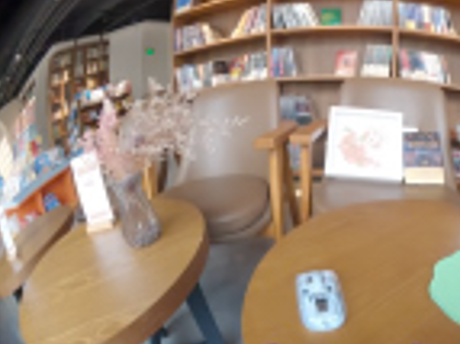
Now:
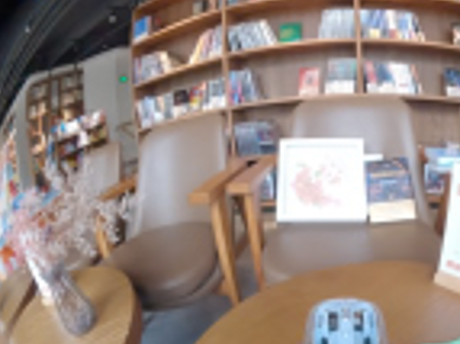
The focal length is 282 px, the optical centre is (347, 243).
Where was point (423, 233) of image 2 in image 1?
[449, 194]
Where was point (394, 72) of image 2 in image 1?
[426, 61]
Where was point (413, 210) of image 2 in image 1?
[442, 176]
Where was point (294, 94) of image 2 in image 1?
[331, 74]
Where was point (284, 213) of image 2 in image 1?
[331, 169]
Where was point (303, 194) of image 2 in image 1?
[348, 155]
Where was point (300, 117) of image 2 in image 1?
[347, 89]
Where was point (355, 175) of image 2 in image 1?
[394, 142]
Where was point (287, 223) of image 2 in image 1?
[333, 178]
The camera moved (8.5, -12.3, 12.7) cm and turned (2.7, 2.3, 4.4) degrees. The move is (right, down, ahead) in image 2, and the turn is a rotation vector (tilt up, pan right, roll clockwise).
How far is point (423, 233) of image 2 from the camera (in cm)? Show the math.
Same point in image 1: (449, 194)
Lens distortion: too large to triangulate
Estimated depth ~ 84.8 cm
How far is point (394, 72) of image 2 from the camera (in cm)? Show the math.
Same point in image 1: (426, 61)
Lens distortion: too large to triangulate
Estimated depth ~ 156.0 cm
